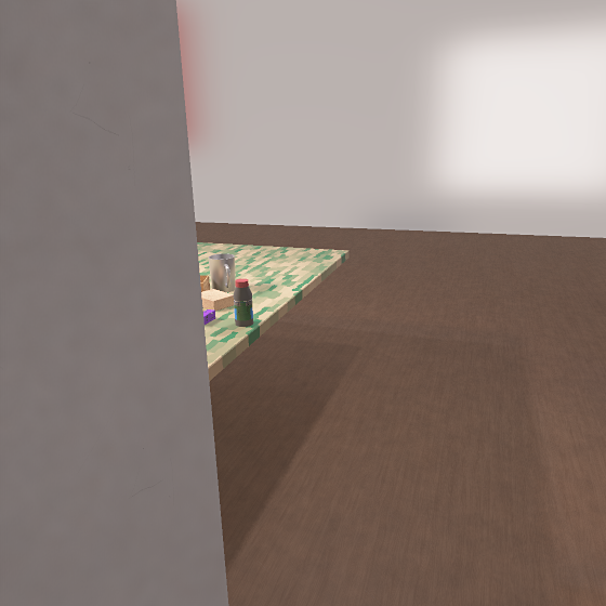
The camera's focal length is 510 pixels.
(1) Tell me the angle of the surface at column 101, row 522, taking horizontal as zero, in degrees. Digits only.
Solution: 90
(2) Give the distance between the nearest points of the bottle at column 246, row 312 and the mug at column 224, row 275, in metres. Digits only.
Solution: 0.206
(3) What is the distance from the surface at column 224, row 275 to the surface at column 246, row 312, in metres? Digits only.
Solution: 0.283
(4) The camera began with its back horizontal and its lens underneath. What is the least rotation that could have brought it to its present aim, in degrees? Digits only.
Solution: 72
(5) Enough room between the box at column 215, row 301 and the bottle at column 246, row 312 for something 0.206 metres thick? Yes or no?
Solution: no
